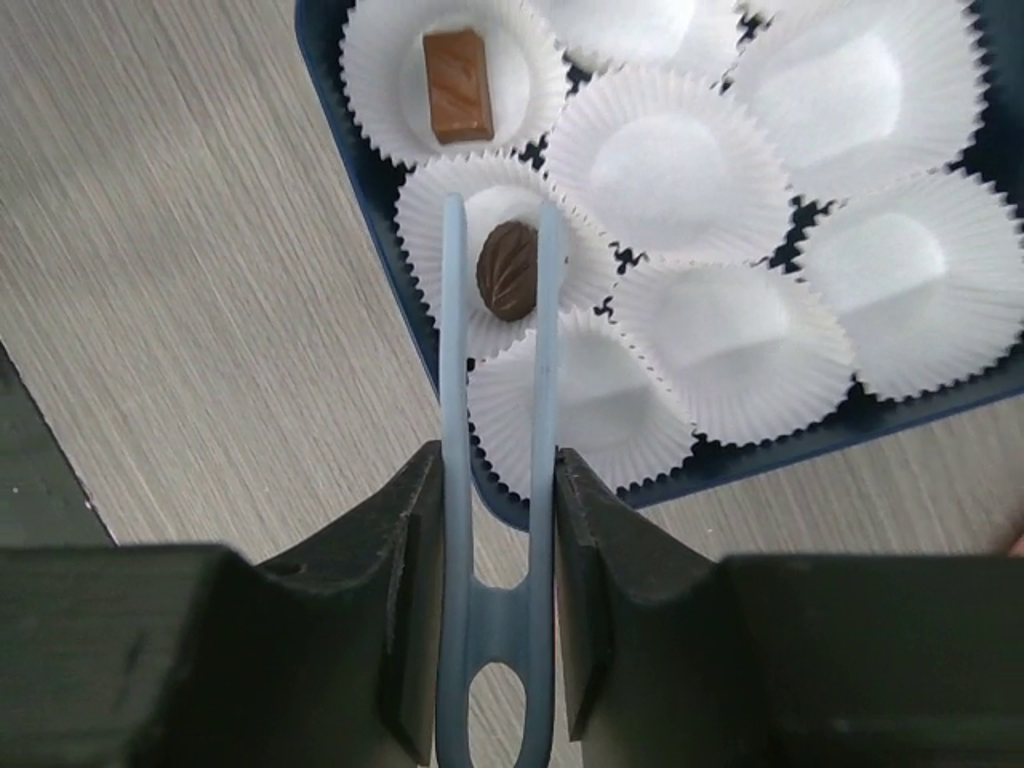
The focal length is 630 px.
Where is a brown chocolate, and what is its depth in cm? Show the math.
Pixel: (453, 55)
Endpoints: (452, 32), (464, 140)
Span in pixels = √((464 − 452)² + (140 − 32)²) = 109 px
True span ≈ 3.5 cm
Distance = focal length × true span / span in pixels = 630 × 3.5 / 109 = 20.2 cm
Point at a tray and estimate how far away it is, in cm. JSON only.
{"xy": [861, 420], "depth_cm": 19.2}
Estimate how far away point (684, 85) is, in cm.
19.0
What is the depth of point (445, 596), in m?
0.12
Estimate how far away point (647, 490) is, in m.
0.20
